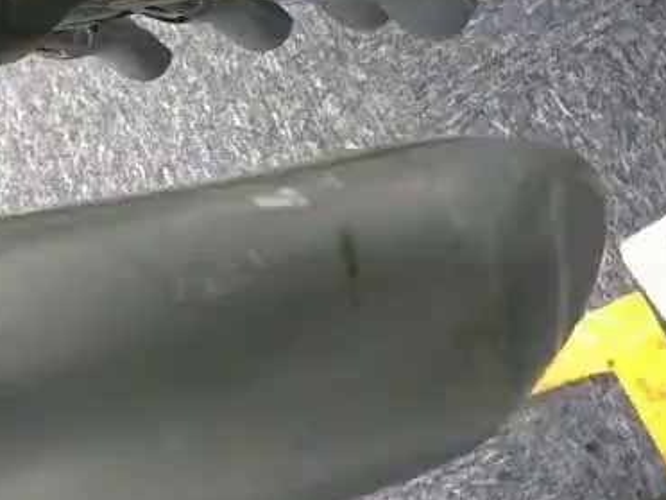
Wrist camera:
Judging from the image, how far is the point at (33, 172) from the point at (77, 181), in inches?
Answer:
About 3.0 in.
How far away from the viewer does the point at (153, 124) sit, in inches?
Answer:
About 32.1 in.
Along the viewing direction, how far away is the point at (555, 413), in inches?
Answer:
About 24.6 in.
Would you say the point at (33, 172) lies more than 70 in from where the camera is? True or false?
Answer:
False.
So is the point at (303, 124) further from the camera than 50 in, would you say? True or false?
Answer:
False.
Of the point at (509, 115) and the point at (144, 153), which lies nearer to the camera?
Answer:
The point at (509, 115).
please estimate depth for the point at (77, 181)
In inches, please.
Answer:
About 33.7 in.
